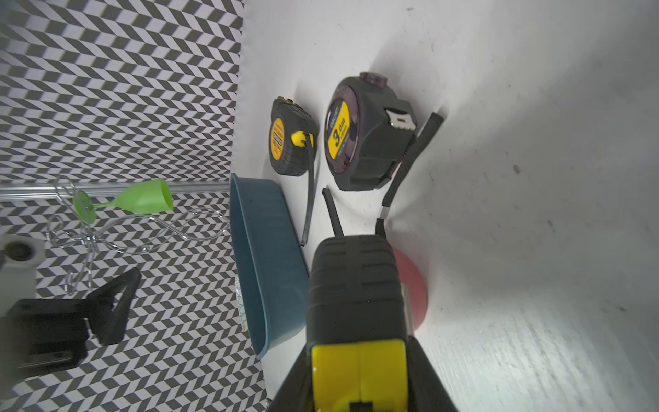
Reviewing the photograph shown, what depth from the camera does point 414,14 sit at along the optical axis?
127mm

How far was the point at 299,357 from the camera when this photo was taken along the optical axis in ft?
0.242

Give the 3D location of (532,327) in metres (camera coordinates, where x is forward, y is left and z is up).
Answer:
(0.101, -0.084, -0.047)

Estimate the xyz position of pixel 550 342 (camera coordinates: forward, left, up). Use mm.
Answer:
(96, -88, -51)

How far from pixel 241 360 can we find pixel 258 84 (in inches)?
29.03

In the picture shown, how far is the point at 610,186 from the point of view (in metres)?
0.077

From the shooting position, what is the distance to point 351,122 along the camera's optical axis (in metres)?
0.126

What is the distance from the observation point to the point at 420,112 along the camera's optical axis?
132 mm

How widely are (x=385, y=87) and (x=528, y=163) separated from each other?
0.256 feet

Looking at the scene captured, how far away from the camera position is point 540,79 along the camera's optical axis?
0.088 metres

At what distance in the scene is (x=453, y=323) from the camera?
0.431 feet

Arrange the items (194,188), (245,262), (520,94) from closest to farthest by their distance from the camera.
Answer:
1. (520,94)
2. (245,262)
3. (194,188)

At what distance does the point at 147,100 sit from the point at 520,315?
2.517 ft

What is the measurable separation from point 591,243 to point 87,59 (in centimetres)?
75.1

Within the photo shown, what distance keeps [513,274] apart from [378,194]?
8.9 cm

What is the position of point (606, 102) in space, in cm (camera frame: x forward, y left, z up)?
(7.5, -8.7, 3.4)

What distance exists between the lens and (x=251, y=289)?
1.316 feet

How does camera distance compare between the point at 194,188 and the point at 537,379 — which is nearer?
the point at 537,379

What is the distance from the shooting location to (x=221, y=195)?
842mm

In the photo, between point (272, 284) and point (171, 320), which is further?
point (171, 320)

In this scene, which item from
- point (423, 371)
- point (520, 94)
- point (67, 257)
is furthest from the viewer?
point (67, 257)

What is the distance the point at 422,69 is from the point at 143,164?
887 millimetres
